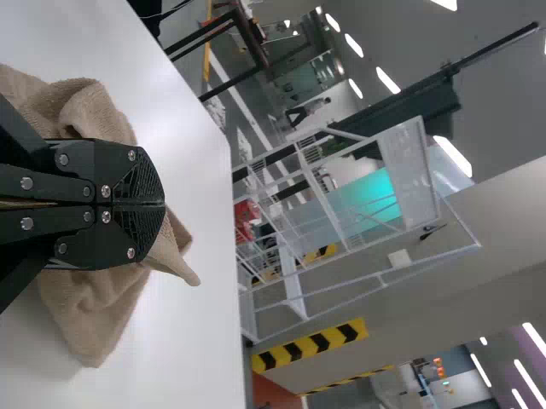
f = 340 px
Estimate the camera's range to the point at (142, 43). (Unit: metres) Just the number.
0.72
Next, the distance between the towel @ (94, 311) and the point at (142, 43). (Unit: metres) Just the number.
0.61
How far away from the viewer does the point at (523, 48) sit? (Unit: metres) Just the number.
2.89
